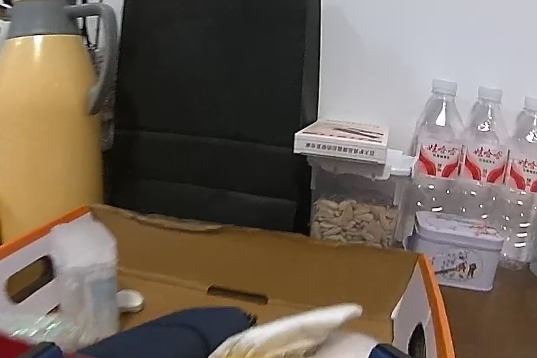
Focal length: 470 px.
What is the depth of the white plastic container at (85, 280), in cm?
35.1
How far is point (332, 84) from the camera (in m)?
0.588
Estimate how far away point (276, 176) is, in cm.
53.2
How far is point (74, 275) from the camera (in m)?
0.325
